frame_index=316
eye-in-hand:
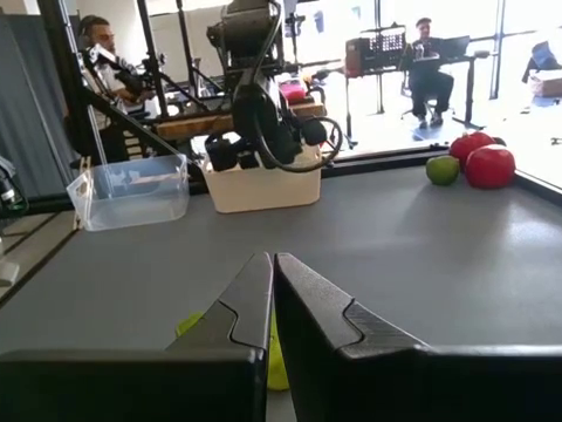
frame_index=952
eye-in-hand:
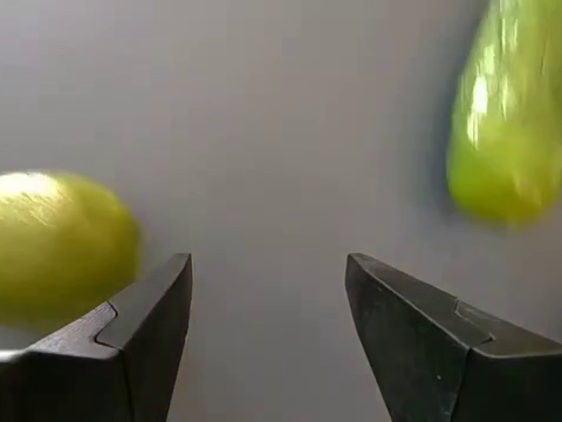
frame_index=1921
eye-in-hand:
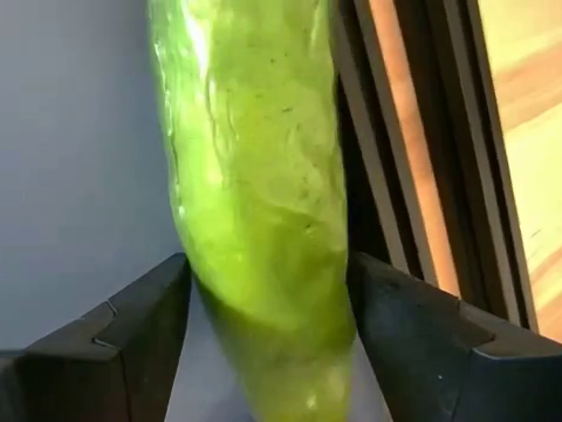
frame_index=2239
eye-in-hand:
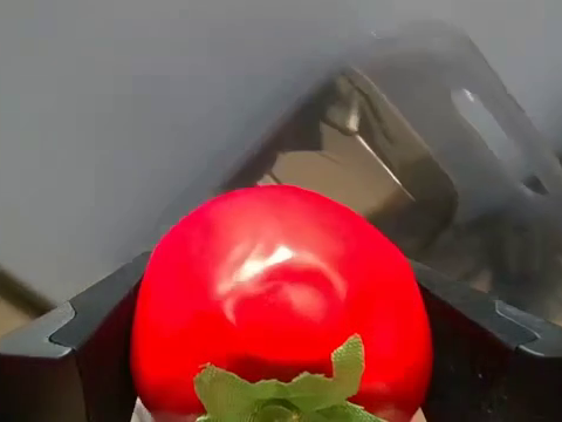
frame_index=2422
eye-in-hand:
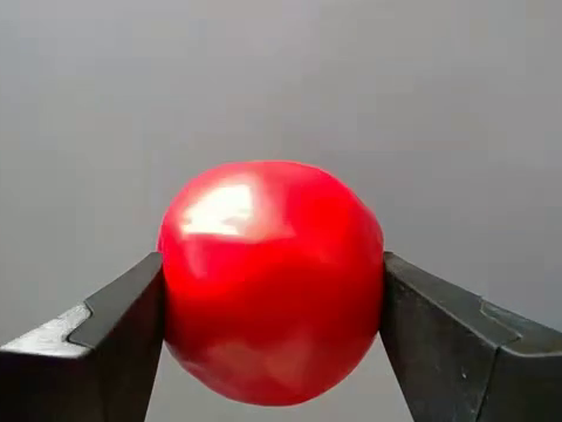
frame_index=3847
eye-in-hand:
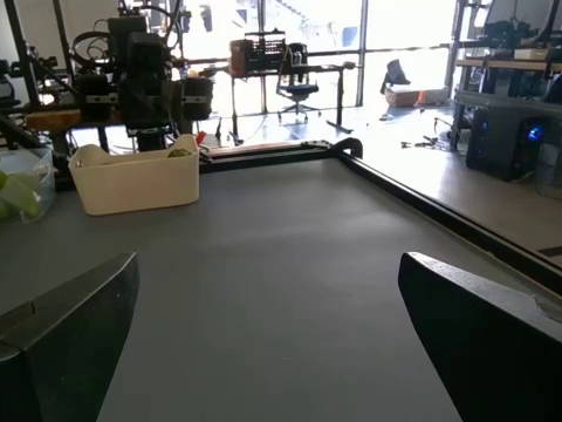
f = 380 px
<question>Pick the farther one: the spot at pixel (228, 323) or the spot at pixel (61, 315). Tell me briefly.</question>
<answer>The spot at pixel (228, 323) sits farther back.</answer>
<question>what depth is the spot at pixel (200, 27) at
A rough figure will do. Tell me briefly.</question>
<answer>Close to 299 centimetres.</answer>
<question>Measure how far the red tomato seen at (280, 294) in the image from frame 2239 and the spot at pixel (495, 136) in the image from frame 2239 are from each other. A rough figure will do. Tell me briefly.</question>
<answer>It comes to 20 centimetres.</answer>
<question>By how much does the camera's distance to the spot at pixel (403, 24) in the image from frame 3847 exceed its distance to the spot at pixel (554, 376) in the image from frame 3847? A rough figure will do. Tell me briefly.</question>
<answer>Estimated 348 centimetres.</answer>
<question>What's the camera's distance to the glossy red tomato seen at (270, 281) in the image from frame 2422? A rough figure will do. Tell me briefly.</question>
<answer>Estimated at 8 centimetres.</answer>
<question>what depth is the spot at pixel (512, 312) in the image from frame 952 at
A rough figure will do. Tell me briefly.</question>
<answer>17 centimetres from the camera.</answer>
